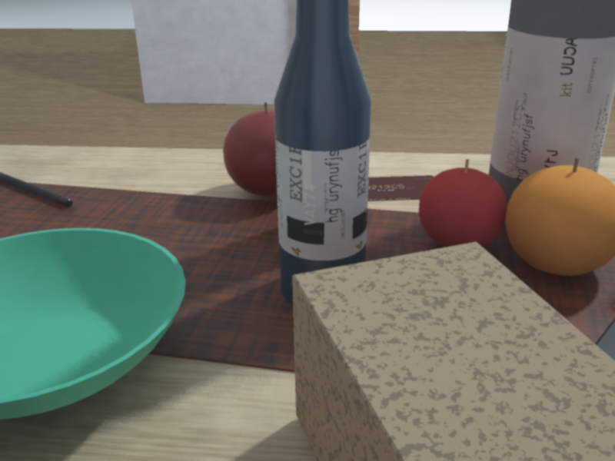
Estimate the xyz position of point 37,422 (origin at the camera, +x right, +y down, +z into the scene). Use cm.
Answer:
(-14.7, 10.4, 35.4)

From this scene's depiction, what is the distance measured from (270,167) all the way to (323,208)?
0.17 meters

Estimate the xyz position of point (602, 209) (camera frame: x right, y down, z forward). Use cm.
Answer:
(19.6, -1.4, 43.3)

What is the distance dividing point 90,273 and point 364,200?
0.641 ft

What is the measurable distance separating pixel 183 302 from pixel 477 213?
0.724 feet

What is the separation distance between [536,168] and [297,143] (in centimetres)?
23.2

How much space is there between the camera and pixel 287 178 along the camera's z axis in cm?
40.5

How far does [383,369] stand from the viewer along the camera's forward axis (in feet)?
0.82

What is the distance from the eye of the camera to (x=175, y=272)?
40.7 centimetres

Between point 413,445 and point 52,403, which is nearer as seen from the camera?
point 413,445

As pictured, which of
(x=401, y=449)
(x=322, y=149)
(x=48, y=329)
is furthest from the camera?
(x=48, y=329)

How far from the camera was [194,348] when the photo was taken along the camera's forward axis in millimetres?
406

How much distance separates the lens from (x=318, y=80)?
1.223 feet

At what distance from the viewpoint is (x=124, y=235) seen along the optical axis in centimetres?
44.7

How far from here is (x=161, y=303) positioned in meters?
0.41

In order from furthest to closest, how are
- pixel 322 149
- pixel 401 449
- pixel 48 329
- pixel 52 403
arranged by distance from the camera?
pixel 48 329, pixel 322 149, pixel 52 403, pixel 401 449

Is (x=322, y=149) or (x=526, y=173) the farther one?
(x=526, y=173)

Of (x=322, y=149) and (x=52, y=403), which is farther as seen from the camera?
(x=322, y=149)

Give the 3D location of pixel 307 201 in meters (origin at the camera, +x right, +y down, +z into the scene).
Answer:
(0.000, -0.018, 0.403)

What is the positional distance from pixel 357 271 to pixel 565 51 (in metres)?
0.28

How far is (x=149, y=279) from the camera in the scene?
0.43 meters

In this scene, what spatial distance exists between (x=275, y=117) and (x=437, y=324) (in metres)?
0.18

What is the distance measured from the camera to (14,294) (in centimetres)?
43.7
